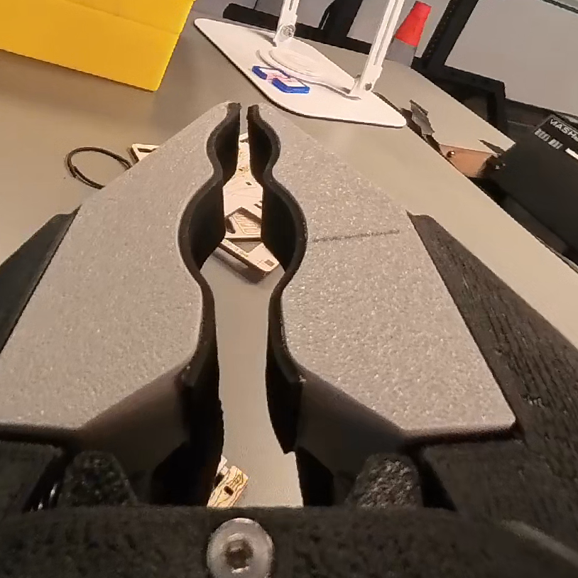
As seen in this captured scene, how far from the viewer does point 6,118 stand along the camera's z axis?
300mm

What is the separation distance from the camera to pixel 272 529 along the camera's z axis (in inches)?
2.31

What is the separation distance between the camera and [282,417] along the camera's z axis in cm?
21.7

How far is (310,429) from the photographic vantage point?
0.08 metres

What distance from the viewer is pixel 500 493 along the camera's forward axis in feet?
0.22

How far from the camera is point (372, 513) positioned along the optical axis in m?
0.06

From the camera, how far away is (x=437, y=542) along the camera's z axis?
0.06 meters
